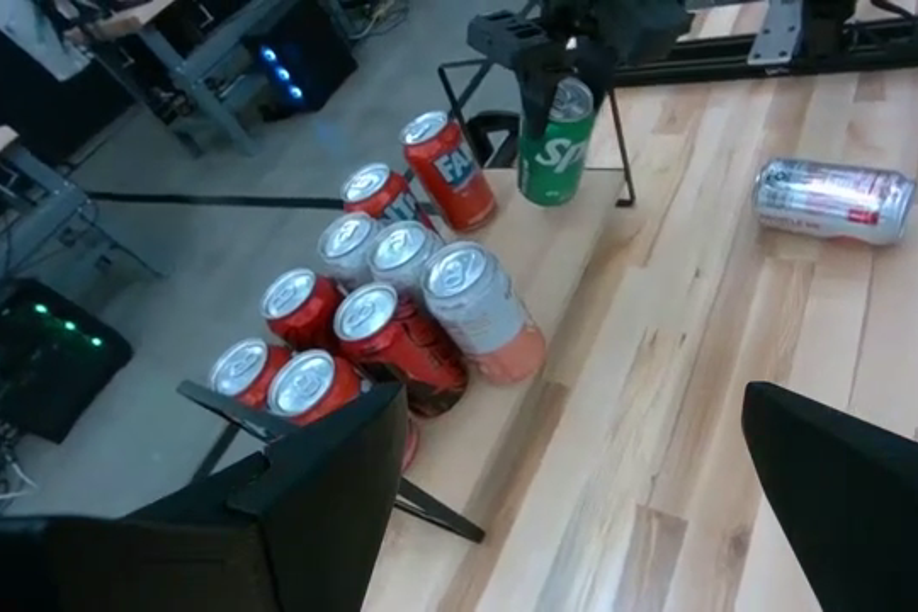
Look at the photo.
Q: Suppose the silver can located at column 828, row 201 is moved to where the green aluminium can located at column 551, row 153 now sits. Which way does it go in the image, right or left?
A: Left
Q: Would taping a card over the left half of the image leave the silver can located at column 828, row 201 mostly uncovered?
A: Yes
